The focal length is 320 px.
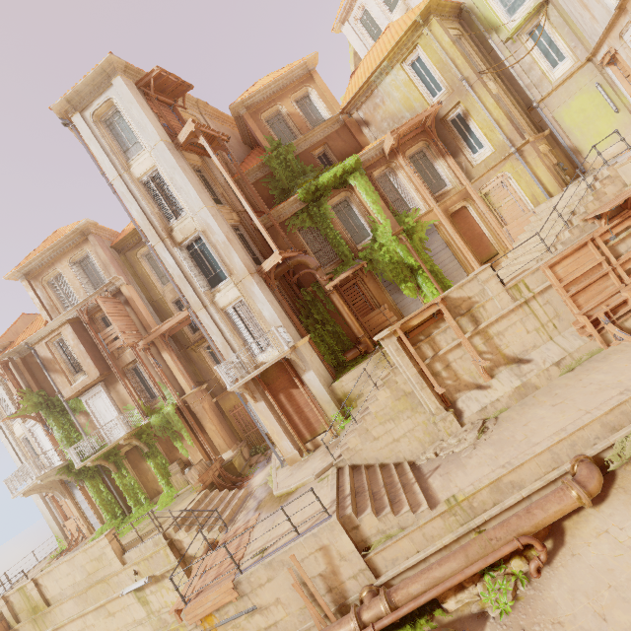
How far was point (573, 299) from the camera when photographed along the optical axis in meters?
11.3

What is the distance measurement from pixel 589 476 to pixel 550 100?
18.4m

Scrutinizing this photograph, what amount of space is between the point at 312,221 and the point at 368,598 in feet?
50.9

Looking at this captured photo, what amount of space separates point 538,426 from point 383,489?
5.08 meters

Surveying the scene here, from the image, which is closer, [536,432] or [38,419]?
[536,432]

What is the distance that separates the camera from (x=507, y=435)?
9930 mm

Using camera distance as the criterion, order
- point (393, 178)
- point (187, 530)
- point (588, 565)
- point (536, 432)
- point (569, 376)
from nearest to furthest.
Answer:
point (588, 565) < point (536, 432) < point (569, 376) < point (187, 530) < point (393, 178)

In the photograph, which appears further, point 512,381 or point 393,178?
point 393,178

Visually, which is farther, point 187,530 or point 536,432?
point 187,530

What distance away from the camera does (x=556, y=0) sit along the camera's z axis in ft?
49.1

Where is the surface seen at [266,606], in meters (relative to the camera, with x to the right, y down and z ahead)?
(-1.38, 8.23, 8.91)

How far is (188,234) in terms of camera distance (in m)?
15.3

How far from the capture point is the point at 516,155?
15477 millimetres

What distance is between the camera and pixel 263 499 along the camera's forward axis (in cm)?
1330

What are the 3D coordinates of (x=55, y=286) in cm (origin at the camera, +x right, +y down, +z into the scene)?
(-1667, -187, 2025)

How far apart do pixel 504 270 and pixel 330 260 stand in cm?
848

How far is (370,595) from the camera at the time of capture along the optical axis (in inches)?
335

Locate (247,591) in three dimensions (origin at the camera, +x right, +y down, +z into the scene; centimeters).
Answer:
(-192, 782, 895)

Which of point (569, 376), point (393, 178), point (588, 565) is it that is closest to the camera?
point (588, 565)

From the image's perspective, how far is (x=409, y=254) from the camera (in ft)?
55.0

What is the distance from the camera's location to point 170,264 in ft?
49.7

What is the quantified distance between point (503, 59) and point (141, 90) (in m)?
19.2

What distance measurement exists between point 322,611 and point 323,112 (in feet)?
78.9
